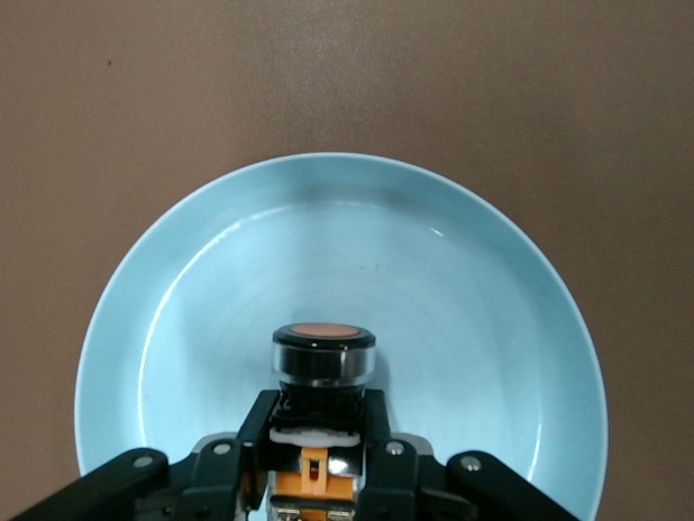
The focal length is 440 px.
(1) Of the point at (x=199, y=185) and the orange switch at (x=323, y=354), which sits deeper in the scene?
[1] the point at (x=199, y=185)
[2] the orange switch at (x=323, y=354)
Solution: [1] the point at (x=199, y=185)
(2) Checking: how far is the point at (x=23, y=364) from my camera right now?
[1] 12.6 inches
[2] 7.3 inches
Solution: [2] 7.3 inches
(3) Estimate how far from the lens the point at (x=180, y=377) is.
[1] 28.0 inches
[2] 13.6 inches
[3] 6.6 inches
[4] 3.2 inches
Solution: [3] 6.6 inches
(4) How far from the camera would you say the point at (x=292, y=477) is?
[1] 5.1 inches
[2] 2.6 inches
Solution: [1] 5.1 inches
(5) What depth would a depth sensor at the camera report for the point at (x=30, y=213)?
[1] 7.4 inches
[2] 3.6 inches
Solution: [1] 7.4 inches
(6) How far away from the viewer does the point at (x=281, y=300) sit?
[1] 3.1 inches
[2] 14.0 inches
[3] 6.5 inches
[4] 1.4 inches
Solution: [3] 6.5 inches
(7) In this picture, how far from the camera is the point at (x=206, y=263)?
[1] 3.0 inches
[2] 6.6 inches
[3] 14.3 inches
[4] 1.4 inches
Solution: [2] 6.6 inches
